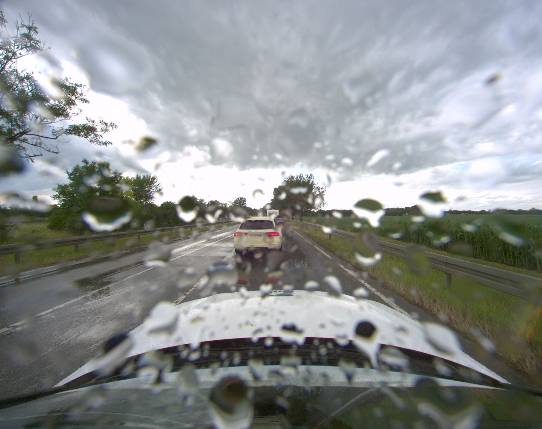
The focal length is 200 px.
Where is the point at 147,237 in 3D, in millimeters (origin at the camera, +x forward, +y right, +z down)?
(14624, -9165, 1744)

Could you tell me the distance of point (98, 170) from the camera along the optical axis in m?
25.8

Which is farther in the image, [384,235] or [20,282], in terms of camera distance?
[384,235]

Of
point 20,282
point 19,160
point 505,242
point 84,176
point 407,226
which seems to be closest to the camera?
point 20,282

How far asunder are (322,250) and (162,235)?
13420 mm

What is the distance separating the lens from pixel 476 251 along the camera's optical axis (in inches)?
423

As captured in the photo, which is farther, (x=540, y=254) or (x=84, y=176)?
(x=84, y=176)

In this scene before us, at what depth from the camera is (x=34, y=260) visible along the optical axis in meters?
7.44

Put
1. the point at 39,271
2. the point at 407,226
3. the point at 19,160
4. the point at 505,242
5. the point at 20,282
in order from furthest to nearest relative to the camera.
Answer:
the point at 407,226
the point at 19,160
the point at 505,242
the point at 20,282
the point at 39,271

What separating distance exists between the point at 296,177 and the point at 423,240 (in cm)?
3345

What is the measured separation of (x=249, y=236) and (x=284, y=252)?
133 centimetres

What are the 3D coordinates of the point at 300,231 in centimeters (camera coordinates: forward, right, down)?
(1793, 228, 161)

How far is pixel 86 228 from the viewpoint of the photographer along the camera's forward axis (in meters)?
25.4

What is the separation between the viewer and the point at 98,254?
341 inches

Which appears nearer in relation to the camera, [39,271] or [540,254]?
[39,271]

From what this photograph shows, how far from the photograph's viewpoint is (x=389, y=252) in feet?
18.0

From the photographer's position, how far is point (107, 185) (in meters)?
26.9

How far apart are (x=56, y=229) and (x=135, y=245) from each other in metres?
30.0

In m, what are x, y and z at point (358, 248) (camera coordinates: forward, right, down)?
(7.75, 3.19, 1.32)

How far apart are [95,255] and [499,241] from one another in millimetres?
18337

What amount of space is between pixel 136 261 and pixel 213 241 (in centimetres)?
522

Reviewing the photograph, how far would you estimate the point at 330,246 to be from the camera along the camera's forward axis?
899 centimetres

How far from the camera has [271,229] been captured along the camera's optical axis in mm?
7159
